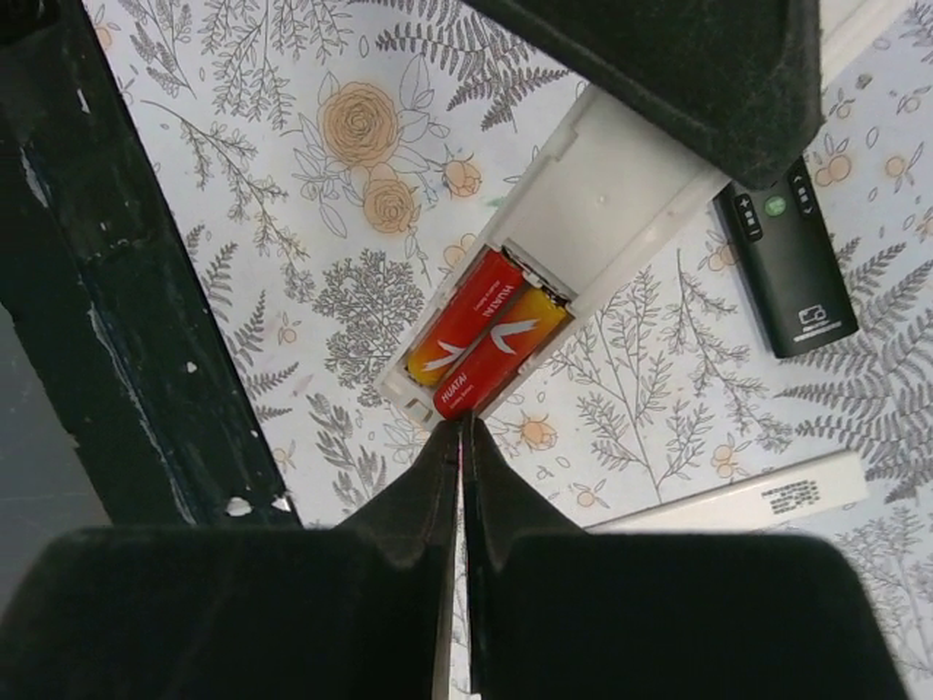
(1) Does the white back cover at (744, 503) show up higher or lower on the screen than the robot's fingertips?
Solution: Lower.
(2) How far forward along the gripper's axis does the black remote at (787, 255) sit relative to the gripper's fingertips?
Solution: Approx. 12.3 cm.
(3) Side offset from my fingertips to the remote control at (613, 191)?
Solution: Right: 2.7 cm.
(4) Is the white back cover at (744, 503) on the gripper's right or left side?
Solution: Right.
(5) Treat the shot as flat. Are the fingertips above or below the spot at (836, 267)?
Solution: Below.
